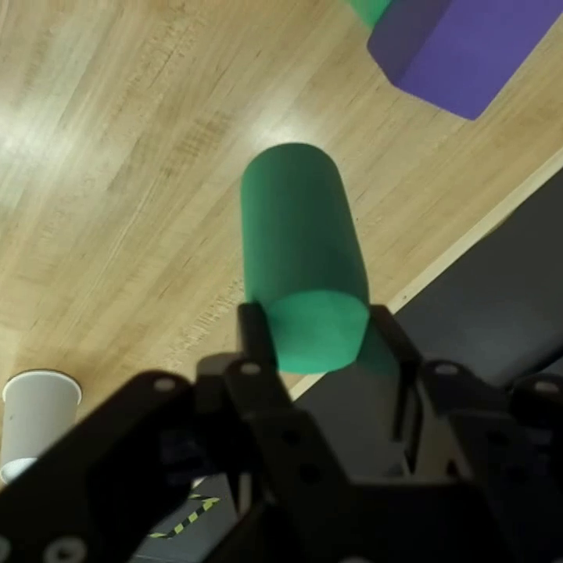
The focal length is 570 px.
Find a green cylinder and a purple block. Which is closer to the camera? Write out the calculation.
Green cylinder: pixel (304, 267), depth ≈ 16.6 cm
Purple block: pixel (450, 45), depth ≈ 19.0 cm
Depths: 16.6 < 19.0
Closer: green cylinder
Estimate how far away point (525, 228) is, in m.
1.789
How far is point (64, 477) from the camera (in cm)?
9.1
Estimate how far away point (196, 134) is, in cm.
41.5
